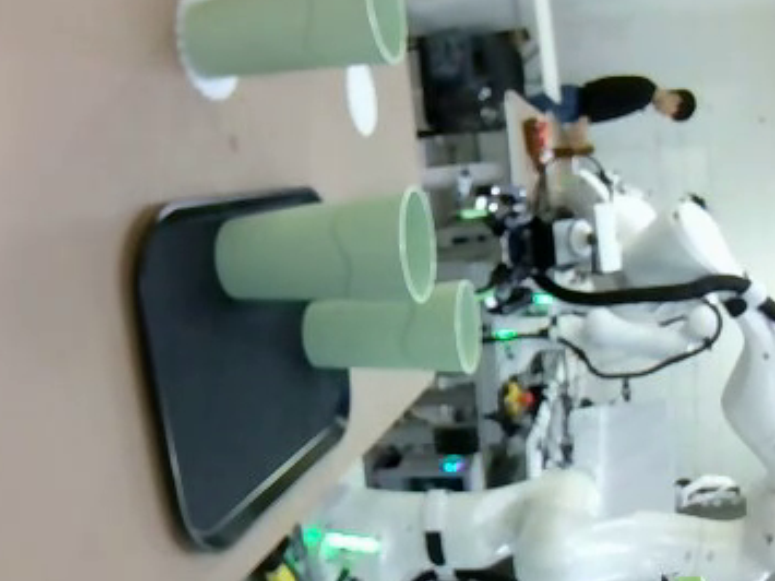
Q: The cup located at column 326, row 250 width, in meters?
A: Looks like 0.071 meters.
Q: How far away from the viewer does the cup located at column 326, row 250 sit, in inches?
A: The camera is 22.8 inches from the cup located at column 326, row 250.
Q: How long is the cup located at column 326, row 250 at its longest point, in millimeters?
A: Approximately 177 millimeters.
